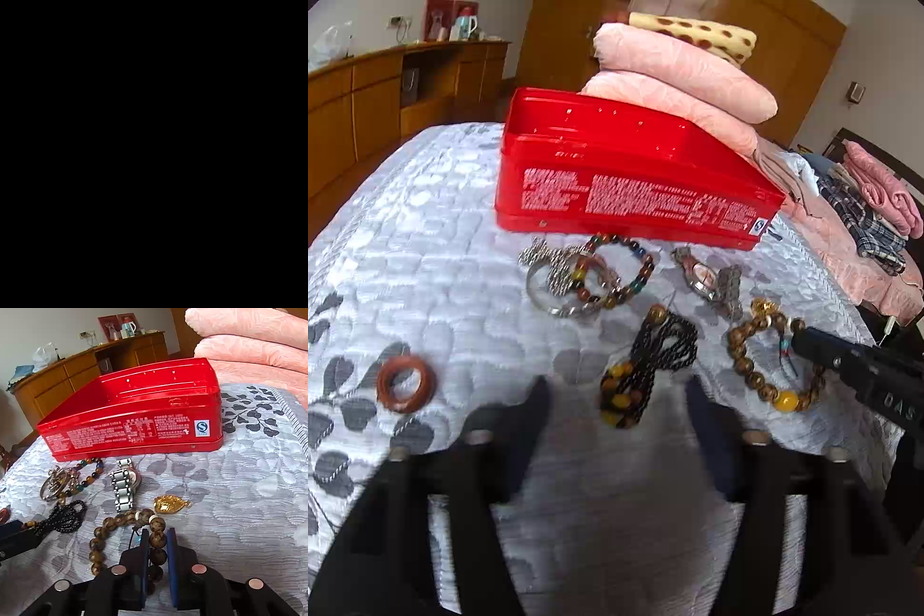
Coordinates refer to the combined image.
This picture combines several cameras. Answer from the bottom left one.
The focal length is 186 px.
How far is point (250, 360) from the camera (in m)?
0.631
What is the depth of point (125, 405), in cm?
17.5
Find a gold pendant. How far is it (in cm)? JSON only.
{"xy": [171, 504], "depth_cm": 15.7}
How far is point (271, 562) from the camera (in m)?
0.106
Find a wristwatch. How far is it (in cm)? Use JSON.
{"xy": [125, 486], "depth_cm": 16.6}
